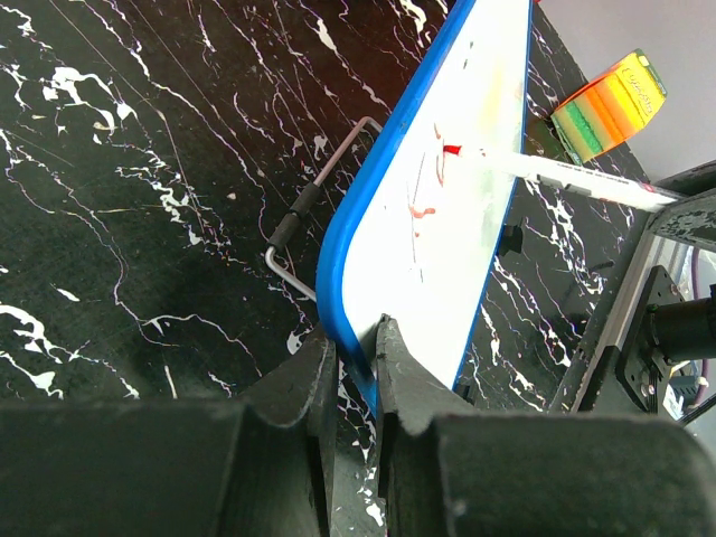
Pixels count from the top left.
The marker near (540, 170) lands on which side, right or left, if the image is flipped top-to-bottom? Right
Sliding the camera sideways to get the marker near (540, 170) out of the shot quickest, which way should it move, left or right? Left
